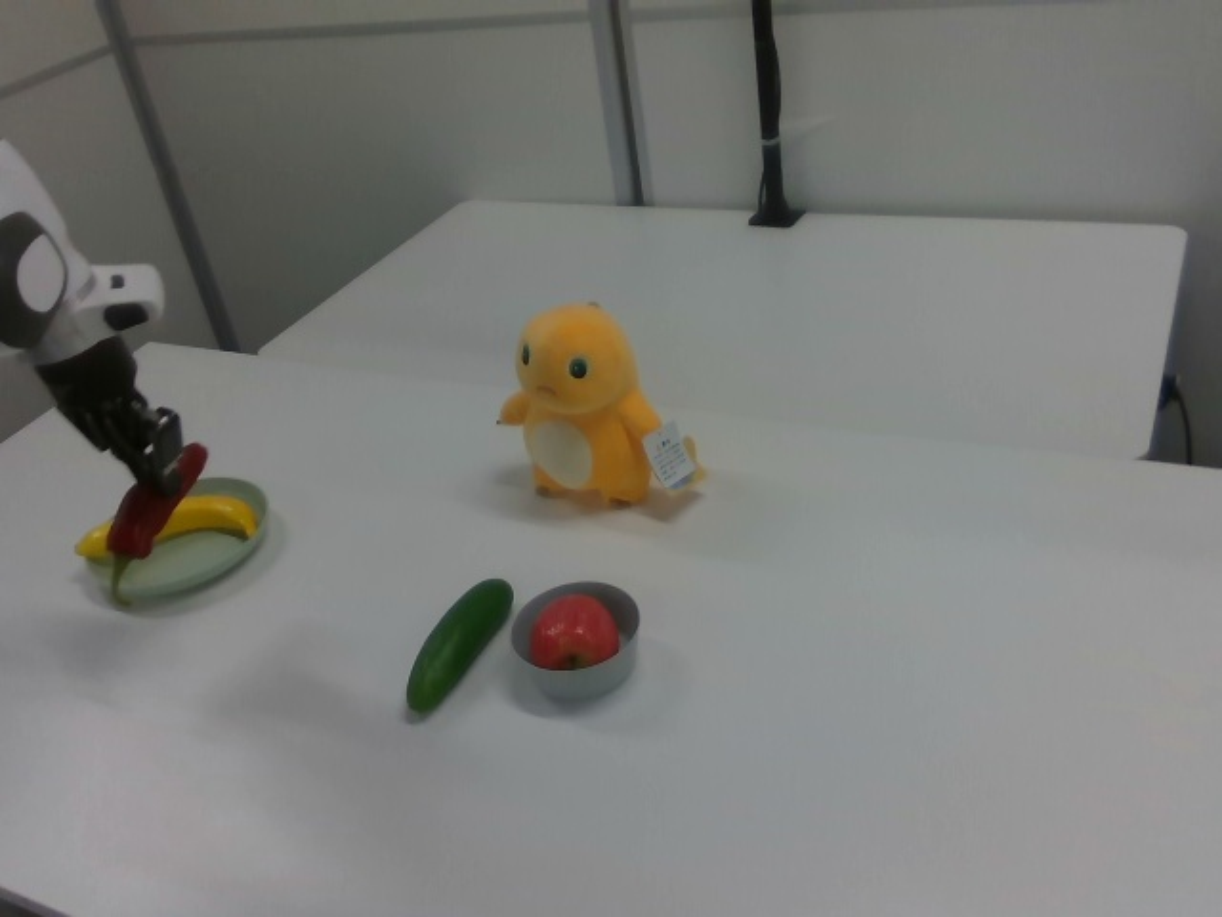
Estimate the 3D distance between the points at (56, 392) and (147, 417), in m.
0.076
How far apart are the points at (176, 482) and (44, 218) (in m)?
0.282
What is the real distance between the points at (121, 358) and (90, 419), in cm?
7.8
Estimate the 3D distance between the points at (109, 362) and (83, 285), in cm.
7.3
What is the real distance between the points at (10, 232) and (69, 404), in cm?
19.4
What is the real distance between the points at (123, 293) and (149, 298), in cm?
2.2
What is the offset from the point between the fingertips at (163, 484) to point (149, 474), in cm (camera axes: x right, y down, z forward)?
-1.4, -0.9, 0.3
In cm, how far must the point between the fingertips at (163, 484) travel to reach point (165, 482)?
2.7
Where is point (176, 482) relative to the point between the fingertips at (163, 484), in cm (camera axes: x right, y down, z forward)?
2.0, -0.2, -2.0
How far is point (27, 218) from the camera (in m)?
0.876
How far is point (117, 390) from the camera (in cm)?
100.3
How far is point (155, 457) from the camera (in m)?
1.051
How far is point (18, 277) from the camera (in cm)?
83.6
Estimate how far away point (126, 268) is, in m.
0.993
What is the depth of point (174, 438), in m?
1.043
